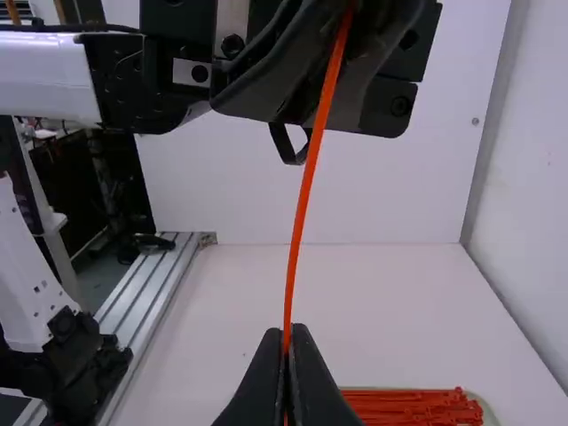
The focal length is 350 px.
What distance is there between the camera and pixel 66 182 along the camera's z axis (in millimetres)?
1880

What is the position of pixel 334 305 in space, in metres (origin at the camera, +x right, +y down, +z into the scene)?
(0.098, 0.178, 0.698)

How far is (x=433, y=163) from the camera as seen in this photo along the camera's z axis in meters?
0.789

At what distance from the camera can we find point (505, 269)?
0.717 m

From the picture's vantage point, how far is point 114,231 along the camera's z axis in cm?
215.7

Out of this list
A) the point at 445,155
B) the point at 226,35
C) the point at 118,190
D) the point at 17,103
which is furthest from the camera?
the point at 118,190

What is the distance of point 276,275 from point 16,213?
0.526 m

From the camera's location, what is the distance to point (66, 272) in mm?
1127

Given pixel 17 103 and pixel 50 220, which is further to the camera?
pixel 50 220

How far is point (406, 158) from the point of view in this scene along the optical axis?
78.5 cm

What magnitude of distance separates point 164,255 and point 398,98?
77.5 cm

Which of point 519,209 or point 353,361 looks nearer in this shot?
point 353,361

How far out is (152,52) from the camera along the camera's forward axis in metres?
0.118

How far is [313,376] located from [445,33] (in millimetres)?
773

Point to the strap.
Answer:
(305, 195)

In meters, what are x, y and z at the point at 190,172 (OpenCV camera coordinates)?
(-0.224, -0.105, 0.824)

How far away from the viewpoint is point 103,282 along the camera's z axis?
1815 millimetres

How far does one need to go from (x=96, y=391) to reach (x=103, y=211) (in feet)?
6.331
